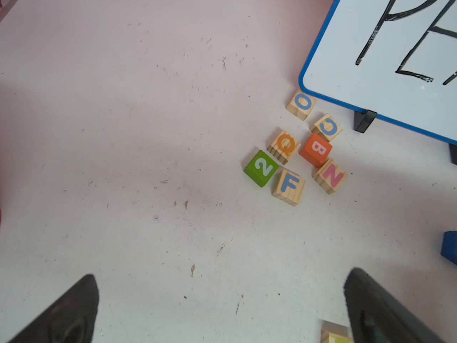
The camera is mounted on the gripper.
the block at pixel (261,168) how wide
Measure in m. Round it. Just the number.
0.03
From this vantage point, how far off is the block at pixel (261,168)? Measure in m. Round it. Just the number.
0.28
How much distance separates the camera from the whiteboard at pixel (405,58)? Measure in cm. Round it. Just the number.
28
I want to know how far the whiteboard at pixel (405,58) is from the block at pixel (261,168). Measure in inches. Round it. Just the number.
8
